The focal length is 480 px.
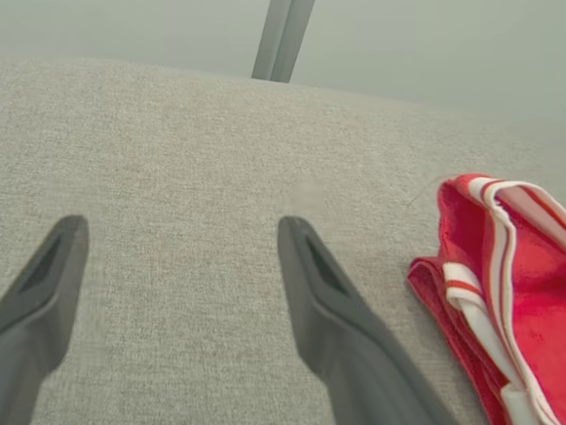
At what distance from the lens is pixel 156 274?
0.715 feet

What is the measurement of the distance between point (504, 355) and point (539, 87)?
824 mm

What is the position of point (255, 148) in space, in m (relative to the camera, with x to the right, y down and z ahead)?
(-0.019, -0.044, 0.331)

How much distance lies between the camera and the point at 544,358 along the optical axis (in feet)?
0.715

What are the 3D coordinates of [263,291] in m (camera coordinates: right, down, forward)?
(-0.009, 0.038, 0.231)

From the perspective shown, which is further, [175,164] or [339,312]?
[175,164]

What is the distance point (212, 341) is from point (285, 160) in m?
0.159

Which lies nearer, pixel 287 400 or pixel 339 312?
pixel 339 312

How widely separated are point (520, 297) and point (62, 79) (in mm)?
333

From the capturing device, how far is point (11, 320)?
68mm

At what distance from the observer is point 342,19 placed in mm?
771

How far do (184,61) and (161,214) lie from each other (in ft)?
1.815

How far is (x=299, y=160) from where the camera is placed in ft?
1.093

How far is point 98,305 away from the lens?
0.640 feet

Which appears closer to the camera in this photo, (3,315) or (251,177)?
(3,315)

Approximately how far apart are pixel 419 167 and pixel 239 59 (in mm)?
472

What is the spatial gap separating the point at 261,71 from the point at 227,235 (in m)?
0.585

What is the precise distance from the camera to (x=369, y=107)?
1.535ft

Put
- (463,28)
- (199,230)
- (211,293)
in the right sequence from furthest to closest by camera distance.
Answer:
(463,28) → (199,230) → (211,293)

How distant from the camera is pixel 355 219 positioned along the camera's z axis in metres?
0.296

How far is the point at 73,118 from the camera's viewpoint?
0.301 meters

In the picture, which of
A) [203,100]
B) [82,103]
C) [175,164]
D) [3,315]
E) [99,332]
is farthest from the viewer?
[203,100]

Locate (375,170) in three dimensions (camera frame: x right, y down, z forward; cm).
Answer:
(6.2, -3.0, 35.2)
